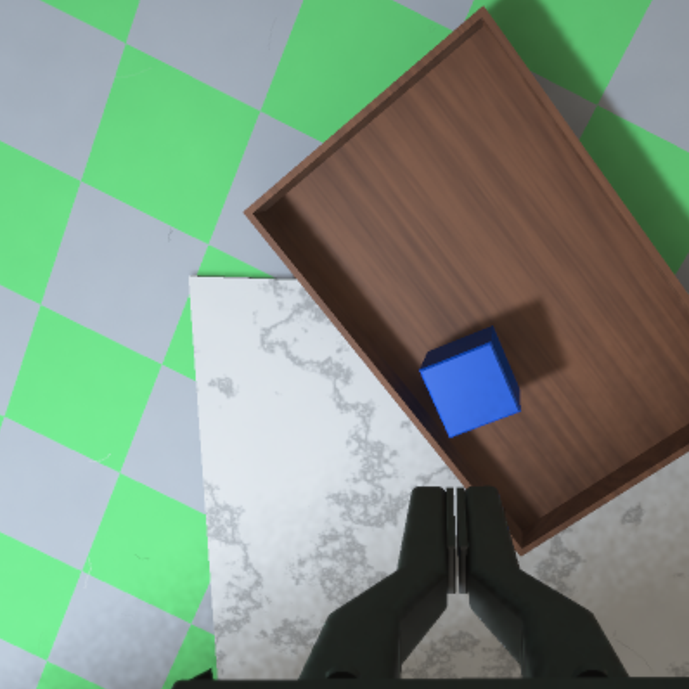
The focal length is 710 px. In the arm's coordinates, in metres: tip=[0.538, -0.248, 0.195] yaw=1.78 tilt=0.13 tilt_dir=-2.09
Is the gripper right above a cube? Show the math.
Cube: pixel (471, 381)
Spot straight below the gripper: (474, 383)
Error right in the image ~ -0.002 m
Error up in the image ~ 0.000 m
Image right, in the arm's axes = (cos(yaw), sin(yaw)) = (cos(1.78), sin(1.78)) = (-0.208, 0.978)
Image up, in the arm's axes = (-sin(yaw), cos(yaw)) = (-0.978, -0.208)
Move = error right * image right + error up * image up = -0.002 * (-0.208, 0.978) + 0.000 * (-0.978, -0.208) = (0.000, -0.002) m
Target = tip + move = (0.538, -0.248) + (0.000, -0.002) = (0.538, -0.250) m
Distance to move = sqrt(0.000**2 + (-0.002)**2) = 0.002 m
Lined up (within 0.02 m)? 0.002 < 0.02, so yes
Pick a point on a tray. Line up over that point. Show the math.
Tray: pixel (518, 257)
Spot straight below the gripper: (474, 383)
Error right in the image ~ 0.015 m
Error up in the image ~ 0.043 m
Image right, in the arm's axes = (cos(yaw), sin(yaw)) = (cos(1.78), sin(1.78)) = (-0.208, 0.978)
Image up, in the arm's axes = (-sin(yaw), cos(yaw)) = (-0.978, -0.208)
Move = error right * image right + error up * image up = 0.015 * (-0.208, 0.978) + 0.043 * (-0.978, -0.208) = (-0.045, 0.006) m
Target = tip + move = (0.538, -0.248) + (-0.045, 0.006) = (0.493, -0.242) m
Distance to move = sqrt((-0.045)**2 + 0.006**2) = 0.045 m
Lined up already (within 0.02 m)? 0.045 >= 0.02, so no
